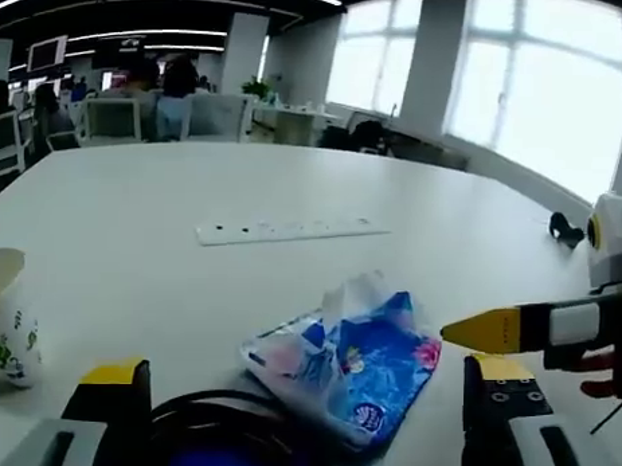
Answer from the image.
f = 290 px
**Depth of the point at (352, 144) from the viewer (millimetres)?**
2539mm

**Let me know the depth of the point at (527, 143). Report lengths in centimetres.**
178.5cm

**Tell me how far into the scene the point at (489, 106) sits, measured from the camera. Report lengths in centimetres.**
204.7cm

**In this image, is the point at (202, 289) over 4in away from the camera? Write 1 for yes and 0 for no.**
1

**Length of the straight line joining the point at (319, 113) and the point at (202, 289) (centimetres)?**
317.6cm

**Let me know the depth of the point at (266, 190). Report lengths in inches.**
20.0in

